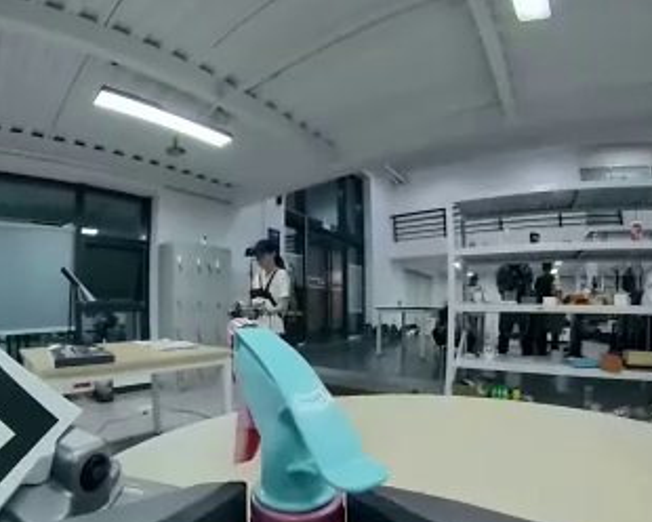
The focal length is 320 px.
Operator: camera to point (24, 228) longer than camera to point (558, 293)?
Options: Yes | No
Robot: Yes
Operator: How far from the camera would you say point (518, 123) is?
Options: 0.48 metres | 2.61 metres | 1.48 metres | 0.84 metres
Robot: 2.61 metres
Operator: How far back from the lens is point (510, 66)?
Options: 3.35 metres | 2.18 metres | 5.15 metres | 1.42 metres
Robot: 2.18 metres
